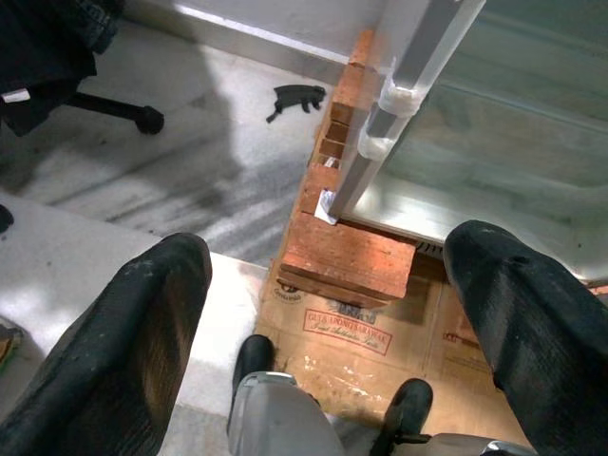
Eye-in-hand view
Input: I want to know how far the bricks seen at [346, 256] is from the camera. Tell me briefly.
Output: It's about 621 mm away.
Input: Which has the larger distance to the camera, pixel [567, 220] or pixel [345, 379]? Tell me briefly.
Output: That's pixel [345, 379].
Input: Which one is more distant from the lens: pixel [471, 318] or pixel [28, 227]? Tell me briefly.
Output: Pixel [28, 227] is further.
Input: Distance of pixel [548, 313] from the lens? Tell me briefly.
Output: Looks like 63 mm.
